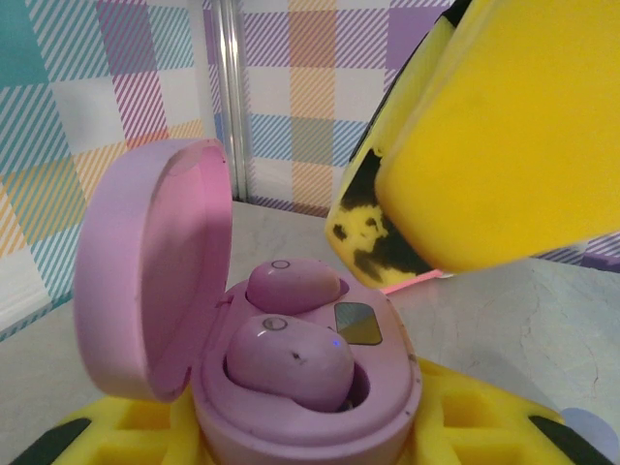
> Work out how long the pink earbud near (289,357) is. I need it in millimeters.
20 mm
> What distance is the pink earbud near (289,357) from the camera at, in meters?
0.058 m
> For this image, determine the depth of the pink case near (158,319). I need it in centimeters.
6.6 cm
